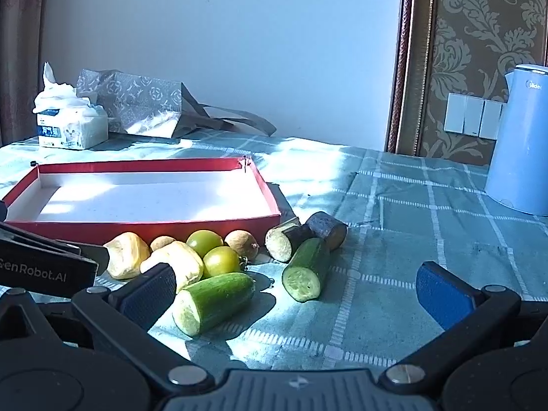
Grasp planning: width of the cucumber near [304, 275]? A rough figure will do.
3cm
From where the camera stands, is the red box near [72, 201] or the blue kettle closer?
The red box
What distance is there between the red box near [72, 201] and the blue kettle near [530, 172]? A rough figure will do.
66cm
